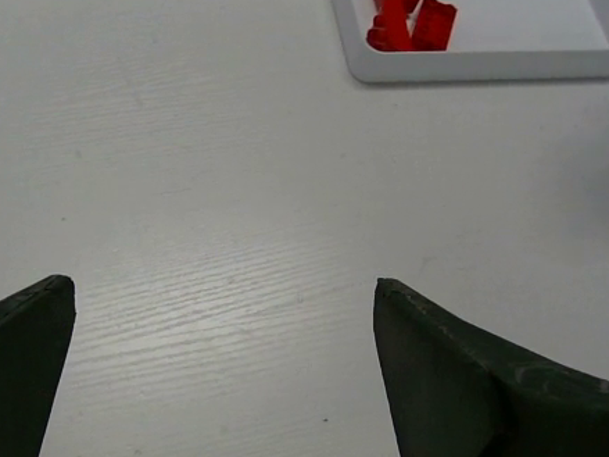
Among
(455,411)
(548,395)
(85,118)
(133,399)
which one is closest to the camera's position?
(548,395)

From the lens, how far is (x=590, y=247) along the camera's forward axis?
1.472 feet

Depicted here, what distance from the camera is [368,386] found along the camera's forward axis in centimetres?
36.6

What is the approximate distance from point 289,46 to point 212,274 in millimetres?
213

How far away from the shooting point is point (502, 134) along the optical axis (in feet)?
1.56

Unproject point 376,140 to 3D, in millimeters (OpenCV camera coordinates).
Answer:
(56, -70, 445)

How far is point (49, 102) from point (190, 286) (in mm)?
181

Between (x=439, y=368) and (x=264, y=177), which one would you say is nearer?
(x=439, y=368)

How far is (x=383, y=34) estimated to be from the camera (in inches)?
17.89

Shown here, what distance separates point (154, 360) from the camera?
341 millimetres

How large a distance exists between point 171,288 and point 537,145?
1.068 feet

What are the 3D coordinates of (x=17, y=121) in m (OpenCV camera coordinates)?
(-0.213, -0.080, 0.382)

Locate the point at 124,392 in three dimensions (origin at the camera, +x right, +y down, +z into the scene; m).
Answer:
(-0.113, 0.103, 0.329)

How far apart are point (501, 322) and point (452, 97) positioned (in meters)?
0.19

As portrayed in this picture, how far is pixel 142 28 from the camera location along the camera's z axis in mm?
439

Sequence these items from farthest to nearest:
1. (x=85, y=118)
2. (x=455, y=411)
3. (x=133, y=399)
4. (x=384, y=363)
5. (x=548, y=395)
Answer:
(x=85, y=118) > (x=133, y=399) > (x=384, y=363) > (x=455, y=411) > (x=548, y=395)

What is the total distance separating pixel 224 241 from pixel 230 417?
0.12 m

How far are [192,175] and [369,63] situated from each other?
0.17 m

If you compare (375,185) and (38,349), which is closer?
(38,349)

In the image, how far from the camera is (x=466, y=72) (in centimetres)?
47.8

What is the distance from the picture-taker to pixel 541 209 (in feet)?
1.49

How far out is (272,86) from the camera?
444 millimetres
